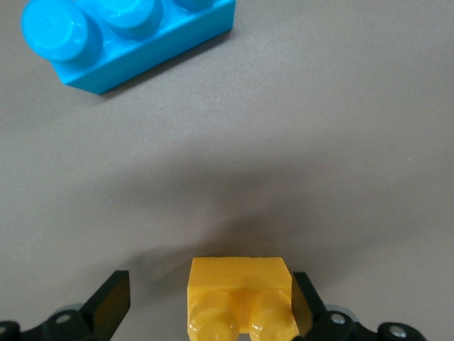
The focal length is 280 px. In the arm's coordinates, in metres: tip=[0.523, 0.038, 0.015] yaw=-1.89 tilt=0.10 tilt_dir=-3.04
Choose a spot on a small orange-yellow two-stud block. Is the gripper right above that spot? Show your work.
Small orange-yellow two-stud block: pixel (240, 299)
Going straight down, the gripper lands at: (211, 277)
Error right in the image ≈ 0.015 m
Error up in the image ≈ -0.004 m
Image right, in the arm's axes = (cos(yaw), sin(yaw)) = (cos(-1.89), sin(-1.89)) = (-0.314, -0.949)
Image up, in the arm's axes = (-sin(yaw), cos(yaw)) = (0.949, -0.314)
Move = error right * image right + error up * image up = 0.015 * (-0.314, -0.949) + (-0.004) * (0.949, -0.314) = (-0.009, -0.013) m
Goal = tip + move = (0.523, 0.038) + (-0.009, -0.013) = (0.514, 0.025) m
Distance to move = sqrt((-0.009)^2 + (-0.013)^2) = 0.016 m
Lined up (within 0.02 m)? 0.016 < 0.02, so yes
